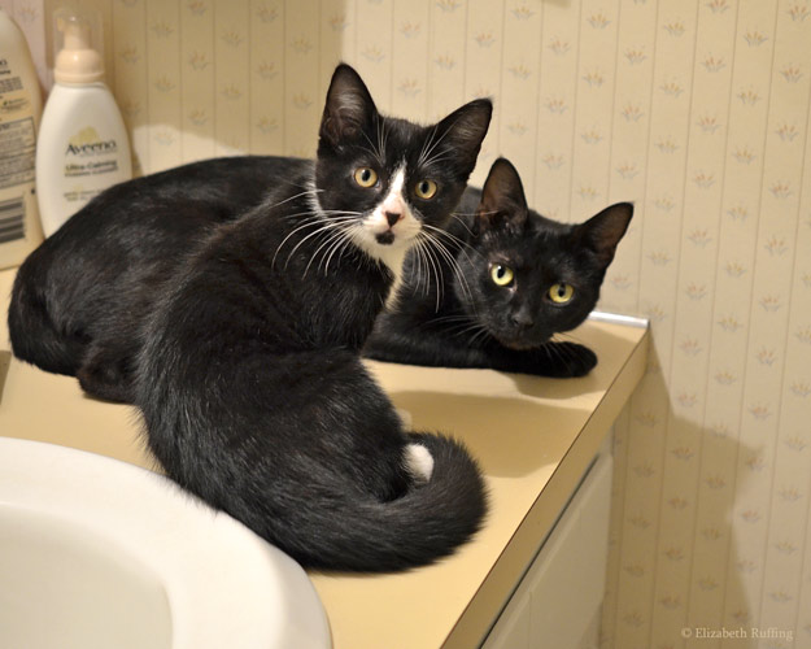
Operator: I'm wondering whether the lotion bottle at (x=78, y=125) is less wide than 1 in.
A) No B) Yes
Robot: A
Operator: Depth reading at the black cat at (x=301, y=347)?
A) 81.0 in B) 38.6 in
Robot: B
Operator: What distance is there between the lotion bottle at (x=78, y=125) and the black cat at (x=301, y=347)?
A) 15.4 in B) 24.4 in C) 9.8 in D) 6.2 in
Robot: A
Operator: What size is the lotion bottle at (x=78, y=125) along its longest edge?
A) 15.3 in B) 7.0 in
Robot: B
